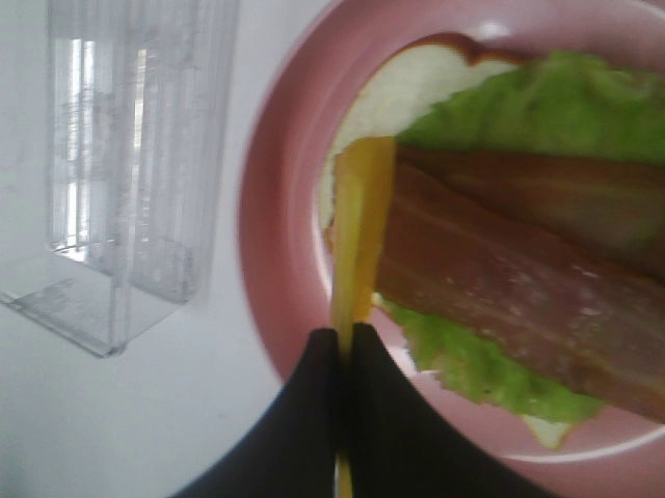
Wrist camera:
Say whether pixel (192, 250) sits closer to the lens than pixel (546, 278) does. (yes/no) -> no
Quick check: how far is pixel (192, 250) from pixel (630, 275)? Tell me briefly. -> Around 20.5 cm.
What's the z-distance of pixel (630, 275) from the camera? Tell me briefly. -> About 15.1 cm from the camera.
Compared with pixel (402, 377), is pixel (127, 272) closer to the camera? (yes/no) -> no
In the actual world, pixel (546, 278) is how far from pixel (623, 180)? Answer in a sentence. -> I'd say 3.6 cm.
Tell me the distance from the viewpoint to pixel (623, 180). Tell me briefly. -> About 14.9 cm.
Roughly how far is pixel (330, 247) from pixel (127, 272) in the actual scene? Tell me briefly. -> ~14.4 cm
